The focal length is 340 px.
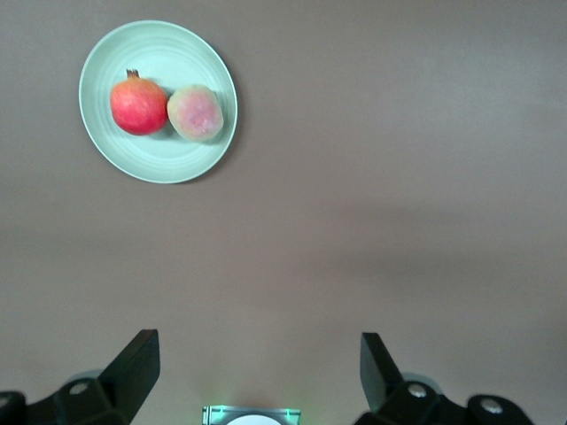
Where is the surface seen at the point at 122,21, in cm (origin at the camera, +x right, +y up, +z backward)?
(-23.4, 27.7, -48.8)

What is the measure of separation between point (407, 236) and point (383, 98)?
0.770 ft

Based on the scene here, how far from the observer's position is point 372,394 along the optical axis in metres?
0.127

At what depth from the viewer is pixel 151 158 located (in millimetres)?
534

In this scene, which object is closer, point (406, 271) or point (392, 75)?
point (392, 75)

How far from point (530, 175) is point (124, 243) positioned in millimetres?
693

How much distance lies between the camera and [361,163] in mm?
555

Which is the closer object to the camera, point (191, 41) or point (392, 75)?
point (191, 41)

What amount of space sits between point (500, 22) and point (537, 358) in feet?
2.026

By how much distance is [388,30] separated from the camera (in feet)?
1.656

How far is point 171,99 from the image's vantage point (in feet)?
1.524

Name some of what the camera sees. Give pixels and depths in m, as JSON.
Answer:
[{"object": "green plate", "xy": [160, 159], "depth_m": 0.535}, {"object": "pomegranate", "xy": [139, 104], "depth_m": 0.461}]

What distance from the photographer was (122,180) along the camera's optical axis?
54.8 cm

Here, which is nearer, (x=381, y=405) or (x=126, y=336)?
(x=381, y=405)

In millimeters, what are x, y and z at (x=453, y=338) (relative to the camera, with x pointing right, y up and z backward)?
(319, -238, -649)

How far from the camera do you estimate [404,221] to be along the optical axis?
58.4cm

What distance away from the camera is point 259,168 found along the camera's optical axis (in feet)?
1.809

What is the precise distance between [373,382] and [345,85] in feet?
1.567
